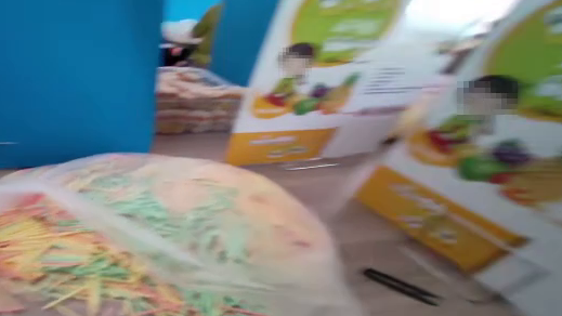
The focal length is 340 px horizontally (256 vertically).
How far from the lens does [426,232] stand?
2.259 ft

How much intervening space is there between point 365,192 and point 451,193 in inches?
5.72

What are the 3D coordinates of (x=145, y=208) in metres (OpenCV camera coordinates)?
(-0.185, 0.091, 0.446)

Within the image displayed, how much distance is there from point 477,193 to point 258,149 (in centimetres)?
38.3

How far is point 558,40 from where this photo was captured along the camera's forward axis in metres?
0.571

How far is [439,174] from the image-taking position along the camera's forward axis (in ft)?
2.208

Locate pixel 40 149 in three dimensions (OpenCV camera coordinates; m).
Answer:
(-0.445, -0.034, 0.552)

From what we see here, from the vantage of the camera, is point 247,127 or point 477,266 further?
point 247,127

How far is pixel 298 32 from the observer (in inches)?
25.78

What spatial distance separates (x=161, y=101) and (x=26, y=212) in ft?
1.716

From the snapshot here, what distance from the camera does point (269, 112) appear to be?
29.56 inches

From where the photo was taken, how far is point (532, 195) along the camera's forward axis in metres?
0.589

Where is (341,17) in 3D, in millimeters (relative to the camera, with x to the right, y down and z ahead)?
(78, -296, 681)

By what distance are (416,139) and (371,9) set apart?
29.4 cm

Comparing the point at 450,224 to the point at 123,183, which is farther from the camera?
the point at 450,224

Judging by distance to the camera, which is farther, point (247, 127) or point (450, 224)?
point (247, 127)

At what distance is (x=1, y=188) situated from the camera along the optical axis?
383 mm

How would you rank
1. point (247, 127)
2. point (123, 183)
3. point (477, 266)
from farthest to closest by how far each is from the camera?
point (247, 127)
point (477, 266)
point (123, 183)

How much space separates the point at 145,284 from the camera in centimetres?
37.9

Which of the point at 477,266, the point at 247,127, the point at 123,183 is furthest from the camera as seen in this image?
the point at 247,127

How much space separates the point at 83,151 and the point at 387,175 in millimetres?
579

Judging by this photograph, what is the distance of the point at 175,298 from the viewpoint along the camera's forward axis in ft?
1.242

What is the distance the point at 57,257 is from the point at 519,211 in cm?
63.2
